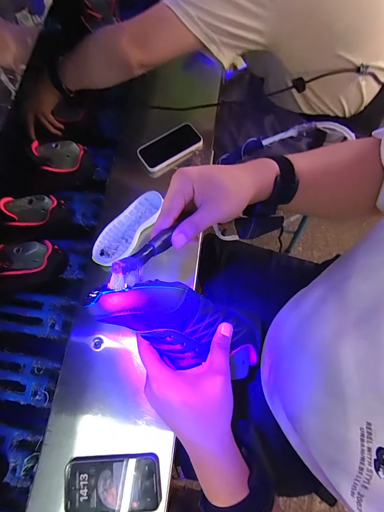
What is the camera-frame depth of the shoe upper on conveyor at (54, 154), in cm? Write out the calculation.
Edges: (31, 150), (84, 150)
Physical span across the line of sight ≈ 12.8 cm
Span in the image = 84 - 31 = 53 px
Focal length ≈ 250 px
Distance from the camera = focal length · physical span / span in the image = 250 · 12.8 / 53 = 60.4 cm
